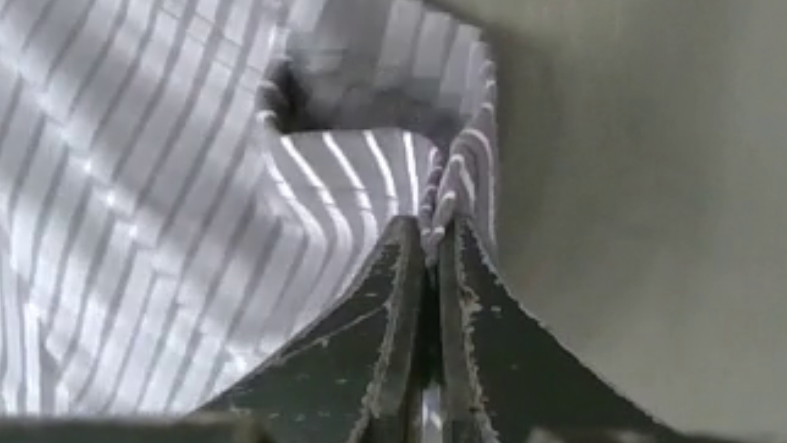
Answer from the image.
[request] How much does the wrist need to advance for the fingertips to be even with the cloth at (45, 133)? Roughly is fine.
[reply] About 46 mm along the axis.
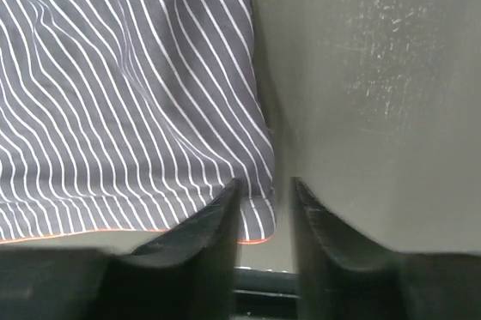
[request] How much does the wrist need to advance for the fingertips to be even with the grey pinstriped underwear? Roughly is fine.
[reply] About 28 mm along the axis.
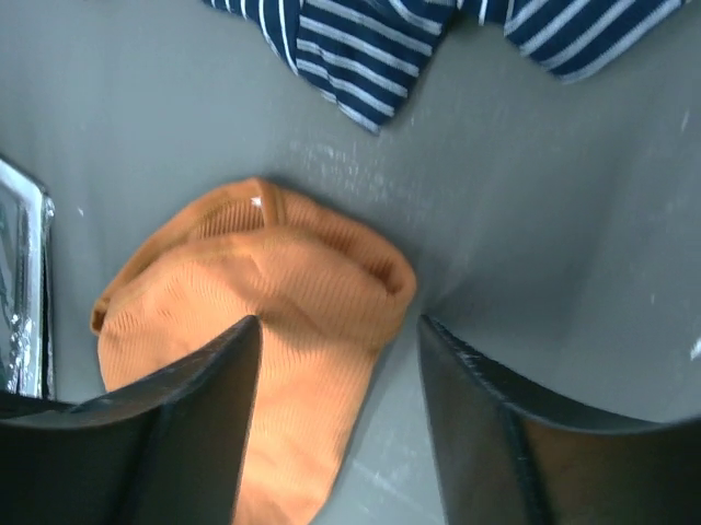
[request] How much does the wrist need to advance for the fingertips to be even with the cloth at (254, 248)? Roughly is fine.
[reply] About 23 mm along the axis.
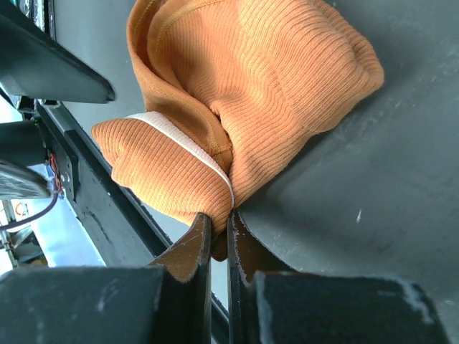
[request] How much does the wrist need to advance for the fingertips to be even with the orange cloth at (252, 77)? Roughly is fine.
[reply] About 18 mm along the axis.
